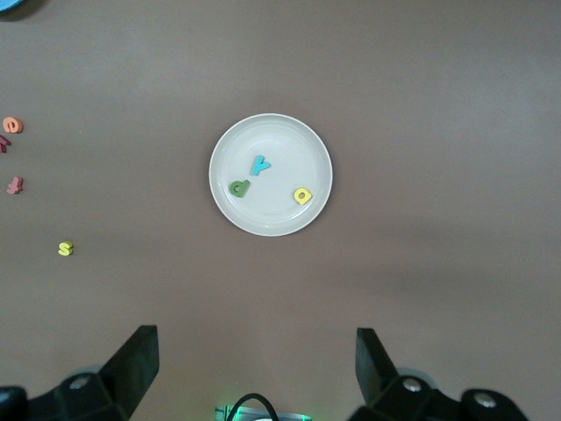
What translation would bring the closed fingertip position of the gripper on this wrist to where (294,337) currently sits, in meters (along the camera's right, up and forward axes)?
(0.034, -0.176, 0.474)

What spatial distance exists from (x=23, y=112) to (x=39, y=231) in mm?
208

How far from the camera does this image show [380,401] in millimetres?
99

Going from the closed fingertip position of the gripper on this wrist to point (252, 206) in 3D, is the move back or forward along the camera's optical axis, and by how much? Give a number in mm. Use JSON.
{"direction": "forward", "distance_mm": 415}

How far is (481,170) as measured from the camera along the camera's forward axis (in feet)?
1.824

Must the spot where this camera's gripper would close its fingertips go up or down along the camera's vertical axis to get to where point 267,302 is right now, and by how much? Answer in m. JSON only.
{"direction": "down", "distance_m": 0.106}

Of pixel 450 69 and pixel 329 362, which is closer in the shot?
pixel 450 69

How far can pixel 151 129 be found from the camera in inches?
22.04

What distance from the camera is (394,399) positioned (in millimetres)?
98

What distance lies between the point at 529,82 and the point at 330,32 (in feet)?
1.048

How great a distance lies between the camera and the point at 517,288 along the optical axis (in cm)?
59.8

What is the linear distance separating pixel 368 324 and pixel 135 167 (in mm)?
500

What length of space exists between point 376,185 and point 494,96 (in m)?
0.228

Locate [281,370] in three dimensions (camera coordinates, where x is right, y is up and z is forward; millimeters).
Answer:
(-2, -308, 655)

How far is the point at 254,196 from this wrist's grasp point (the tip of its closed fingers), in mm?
421

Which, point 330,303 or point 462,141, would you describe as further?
point 330,303

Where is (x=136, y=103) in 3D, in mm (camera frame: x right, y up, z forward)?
(-239, 177, 551)

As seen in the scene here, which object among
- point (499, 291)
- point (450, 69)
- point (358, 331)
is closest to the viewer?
point (358, 331)

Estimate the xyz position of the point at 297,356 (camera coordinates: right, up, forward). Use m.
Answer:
(0.029, -0.277, 0.647)

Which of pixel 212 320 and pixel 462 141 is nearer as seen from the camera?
pixel 462 141

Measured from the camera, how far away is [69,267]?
62.4 cm

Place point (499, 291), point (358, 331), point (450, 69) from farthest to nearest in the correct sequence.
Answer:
point (499, 291), point (450, 69), point (358, 331)

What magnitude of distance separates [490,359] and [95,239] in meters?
0.764

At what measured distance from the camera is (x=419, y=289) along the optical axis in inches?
23.85

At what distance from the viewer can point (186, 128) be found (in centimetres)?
55.8

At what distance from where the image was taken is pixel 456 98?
0.532 metres

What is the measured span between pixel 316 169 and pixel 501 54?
0.333m
